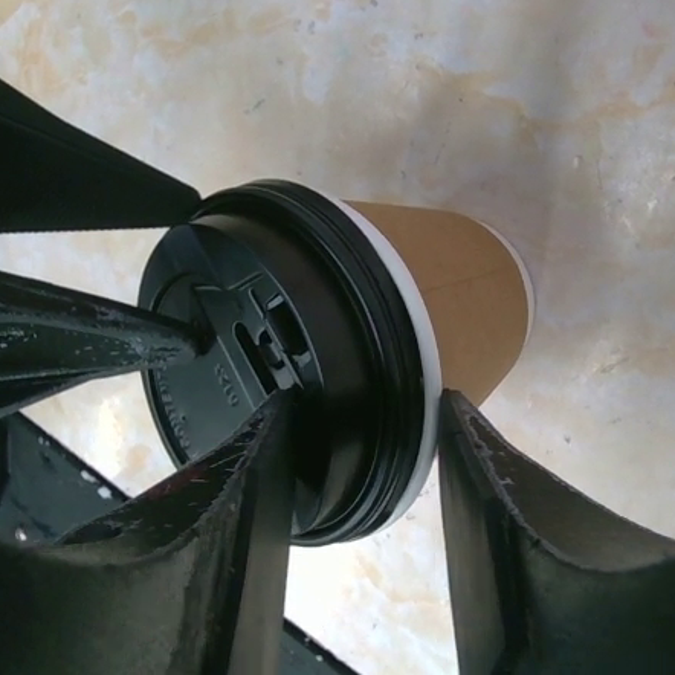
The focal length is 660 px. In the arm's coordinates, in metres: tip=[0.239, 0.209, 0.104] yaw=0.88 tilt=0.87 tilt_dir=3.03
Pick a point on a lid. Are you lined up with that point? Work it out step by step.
Lid: pixel (352, 326)
Going straight down, the gripper lands at: (370, 404)
Error right in the picture ≈ 0.002 m
Error up in the picture ≈ 0.020 m
Picture right, in the arm's axes = (cos(yaw), sin(yaw)) = (cos(0.88), sin(0.88)) = (0.637, 0.771)
Picture up, in the arm's axes = (-sin(yaw), cos(yaw)) = (-0.771, 0.637)
Move = error right * picture right + error up * picture up = 0.002 * (0.637, 0.771) + 0.020 * (-0.771, 0.637) = (-0.014, 0.014) m
New position = tip + move = (0.239, 0.209) + (-0.014, 0.014) = (0.225, 0.223) m
Length of the move = sqrt((-0.014)^2 + 0.014^2) = 0.01980 m
Lined up (within 0.02 m)? 0.01980 < 0.02, so yes
